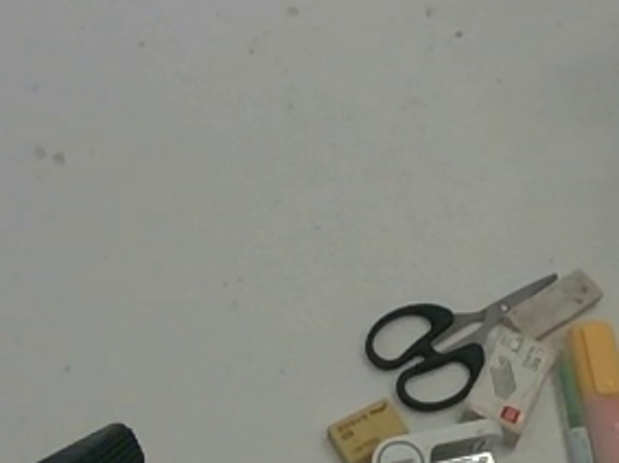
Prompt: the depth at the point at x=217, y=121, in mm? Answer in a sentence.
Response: The point at x=217, y=121 has a depth from the camera of 519 millimetres.

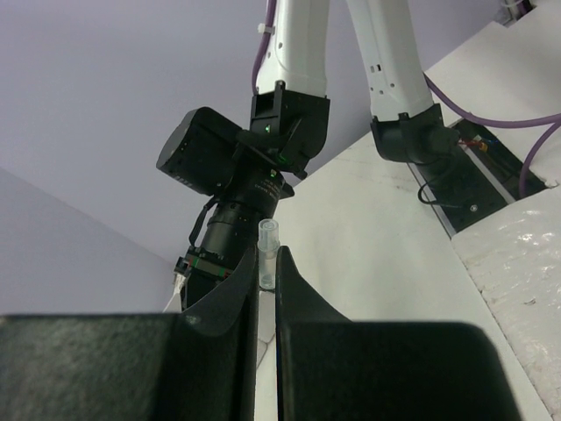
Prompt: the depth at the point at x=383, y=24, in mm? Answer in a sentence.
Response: The point at x=383, y=24 has a depth from the camera of 371 millimetres.

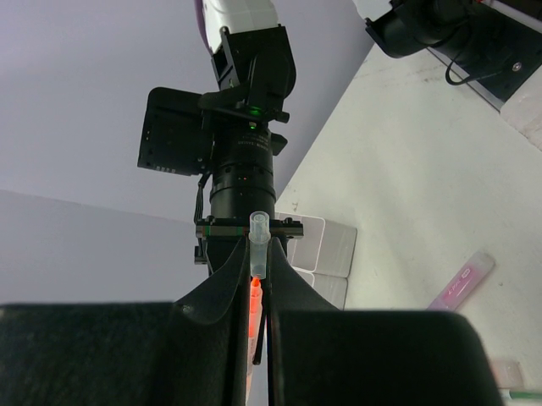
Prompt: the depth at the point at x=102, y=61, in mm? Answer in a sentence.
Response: The point at x=102, y=61 has a depth from the camera of 667 millimetres.

